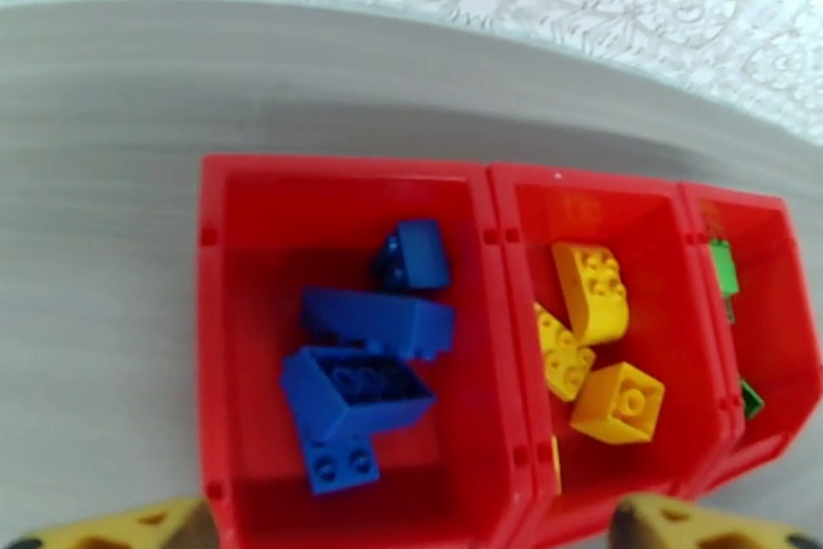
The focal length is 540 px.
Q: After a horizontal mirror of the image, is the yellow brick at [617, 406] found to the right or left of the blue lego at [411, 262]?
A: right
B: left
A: B
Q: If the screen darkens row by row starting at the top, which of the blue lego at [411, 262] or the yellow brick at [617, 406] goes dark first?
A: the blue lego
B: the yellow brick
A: A
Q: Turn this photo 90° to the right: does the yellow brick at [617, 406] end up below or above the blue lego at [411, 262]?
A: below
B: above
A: A
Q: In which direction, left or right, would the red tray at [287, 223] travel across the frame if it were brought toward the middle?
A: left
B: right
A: B
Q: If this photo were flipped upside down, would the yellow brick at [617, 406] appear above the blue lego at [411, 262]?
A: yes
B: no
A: A
